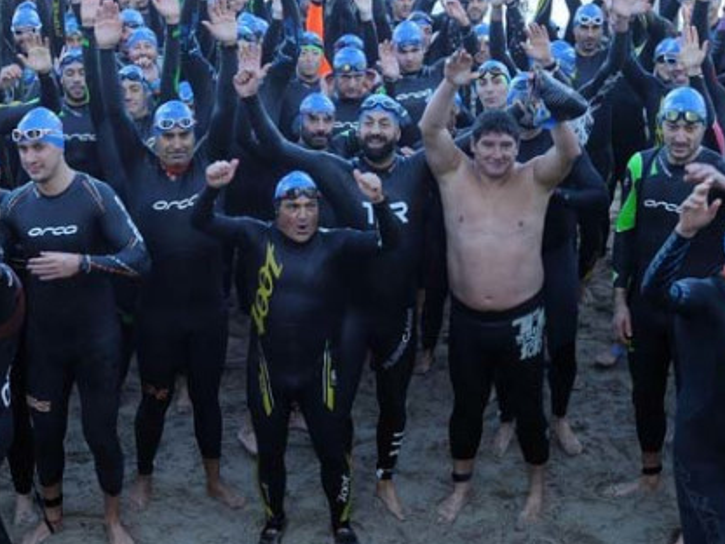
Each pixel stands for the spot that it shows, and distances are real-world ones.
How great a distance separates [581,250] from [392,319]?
10.9 feet

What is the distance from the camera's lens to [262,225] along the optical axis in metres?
6.33

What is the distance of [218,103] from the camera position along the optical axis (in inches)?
274

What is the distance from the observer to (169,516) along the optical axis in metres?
6.89

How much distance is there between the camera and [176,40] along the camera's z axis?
28.3ft

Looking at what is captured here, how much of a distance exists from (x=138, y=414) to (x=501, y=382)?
6.58ft

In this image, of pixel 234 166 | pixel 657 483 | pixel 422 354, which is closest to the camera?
pixel 234 166

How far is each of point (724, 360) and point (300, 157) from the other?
251 centimetres

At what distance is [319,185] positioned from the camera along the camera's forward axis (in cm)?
670

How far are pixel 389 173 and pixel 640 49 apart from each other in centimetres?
441

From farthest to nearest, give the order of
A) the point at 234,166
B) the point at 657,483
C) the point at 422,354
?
the point at 422,354 → the point at 657,483 → the point at 234,166

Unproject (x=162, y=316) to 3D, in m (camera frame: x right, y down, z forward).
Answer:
(-1.07, 0.24, 6.64)

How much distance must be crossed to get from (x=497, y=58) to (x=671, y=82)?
1.62 metres

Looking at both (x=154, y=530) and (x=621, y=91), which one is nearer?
(x=154, y=530)

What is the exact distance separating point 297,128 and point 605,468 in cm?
297

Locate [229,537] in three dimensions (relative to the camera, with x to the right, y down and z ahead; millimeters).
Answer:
(-722, 1443, 6694)

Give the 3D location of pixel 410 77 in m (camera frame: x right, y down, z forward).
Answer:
(0.35, -1.46, 9.51)

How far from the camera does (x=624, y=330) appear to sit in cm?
698

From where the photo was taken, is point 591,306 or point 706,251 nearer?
point 706,251

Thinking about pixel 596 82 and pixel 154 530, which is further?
pixel 596 82

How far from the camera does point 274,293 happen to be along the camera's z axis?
244 inches

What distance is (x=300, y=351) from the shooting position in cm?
622

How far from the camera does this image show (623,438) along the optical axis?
7.96 metres
